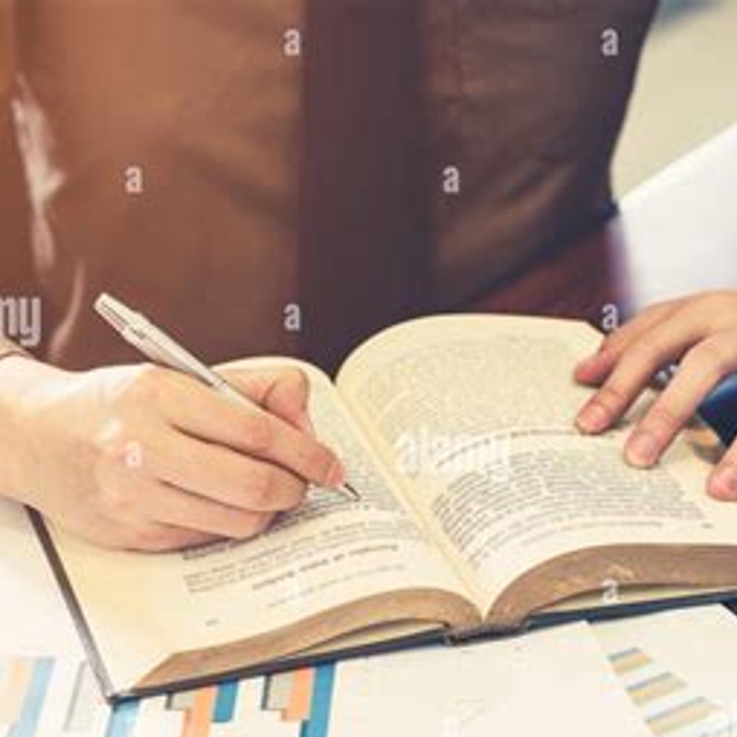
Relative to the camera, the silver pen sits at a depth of 1.13 metres.
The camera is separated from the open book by 1.14 metres.
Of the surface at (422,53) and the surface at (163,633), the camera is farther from the surface at (422,53).
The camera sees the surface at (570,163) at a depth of 1.50 metres.
